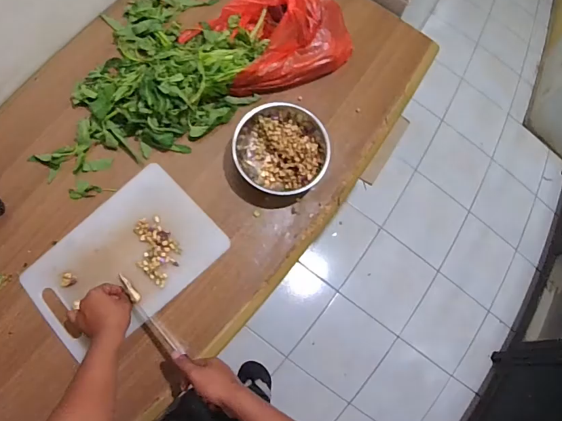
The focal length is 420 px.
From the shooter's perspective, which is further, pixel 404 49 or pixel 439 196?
pixel 439 196

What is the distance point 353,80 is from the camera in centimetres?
89.4

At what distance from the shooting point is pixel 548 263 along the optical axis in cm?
150.8

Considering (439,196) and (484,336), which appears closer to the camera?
(484,336)

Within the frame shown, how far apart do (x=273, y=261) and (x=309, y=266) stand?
29.70 inches

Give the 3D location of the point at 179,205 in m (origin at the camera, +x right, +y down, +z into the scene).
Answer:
(-0.192, -0.009, 0.777)

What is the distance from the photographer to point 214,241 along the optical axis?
2.525 feet

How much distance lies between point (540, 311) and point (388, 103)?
119.7 cm

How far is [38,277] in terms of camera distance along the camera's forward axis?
70.7 centimetres

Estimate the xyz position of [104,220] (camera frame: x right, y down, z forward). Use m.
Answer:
(-0.334, 0.024, 0.747)

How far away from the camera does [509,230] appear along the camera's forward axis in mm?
1618

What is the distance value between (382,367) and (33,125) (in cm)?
135.1

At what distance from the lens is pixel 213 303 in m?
0.736

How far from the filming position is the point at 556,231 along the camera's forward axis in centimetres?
154.1

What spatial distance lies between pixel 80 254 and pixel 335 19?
0.744 m

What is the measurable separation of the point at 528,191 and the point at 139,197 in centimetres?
167.2

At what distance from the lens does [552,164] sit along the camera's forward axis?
1.711m

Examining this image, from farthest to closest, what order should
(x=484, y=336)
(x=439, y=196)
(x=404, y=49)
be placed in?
(x=439, y=196) > (x=484, y=336) > (x=404, y=49)

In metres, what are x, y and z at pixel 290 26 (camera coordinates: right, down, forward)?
(0.031, -0.365, 0.781)

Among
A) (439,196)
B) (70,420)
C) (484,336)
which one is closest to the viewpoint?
(70,420)

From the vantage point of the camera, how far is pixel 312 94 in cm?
88.2

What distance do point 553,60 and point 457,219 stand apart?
0.967 metres

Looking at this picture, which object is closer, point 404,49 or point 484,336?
point 404,49
